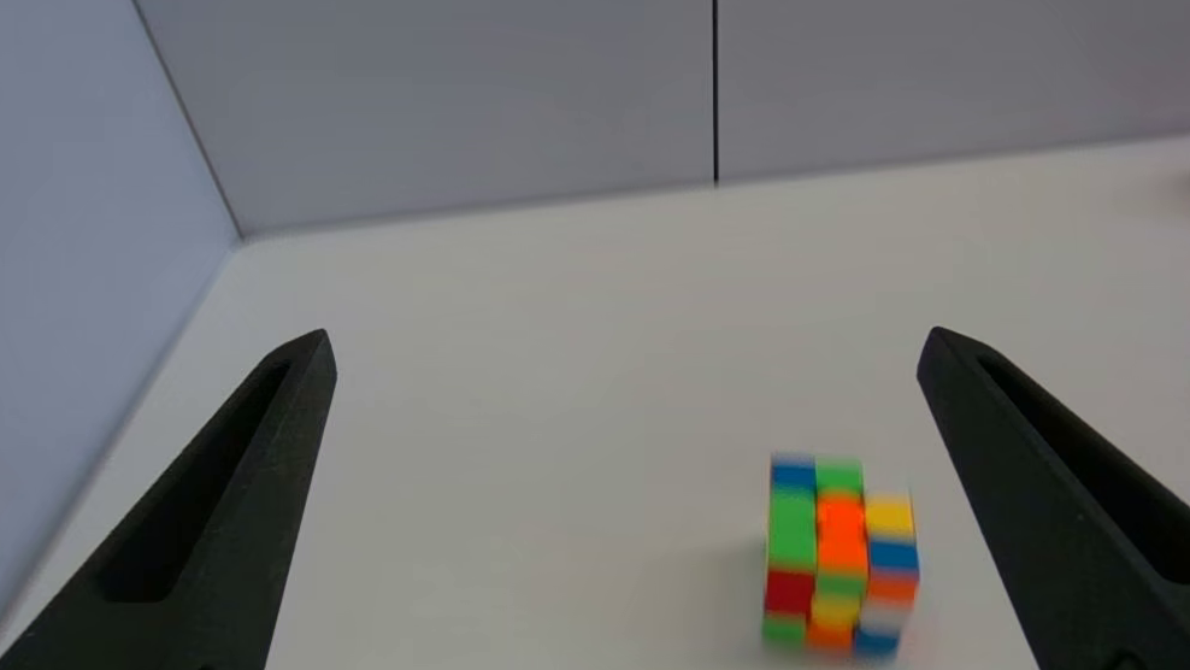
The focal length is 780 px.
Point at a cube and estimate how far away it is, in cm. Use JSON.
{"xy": [842, 557], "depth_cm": 28.8}
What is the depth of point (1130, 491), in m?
0.084
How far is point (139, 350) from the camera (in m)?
0.514
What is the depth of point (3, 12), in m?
0.419
